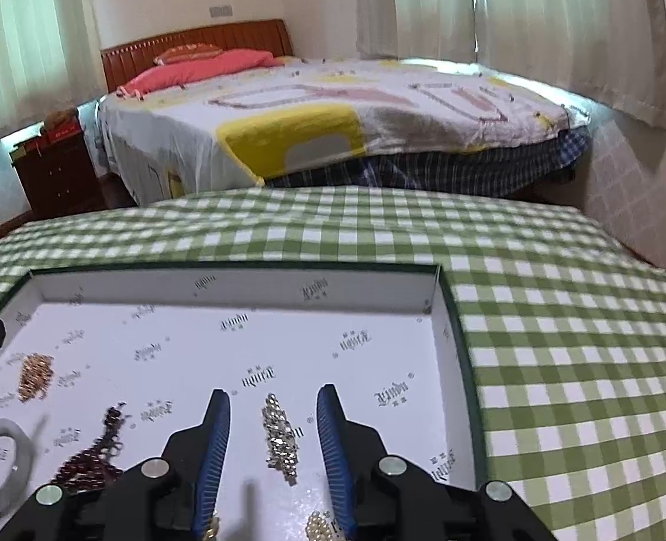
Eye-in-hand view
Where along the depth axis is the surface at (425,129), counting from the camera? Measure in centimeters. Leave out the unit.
60.6
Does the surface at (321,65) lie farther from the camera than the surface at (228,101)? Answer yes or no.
Yes.
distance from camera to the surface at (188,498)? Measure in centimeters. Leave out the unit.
6.3
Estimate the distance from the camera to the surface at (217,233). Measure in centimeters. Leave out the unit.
30.3
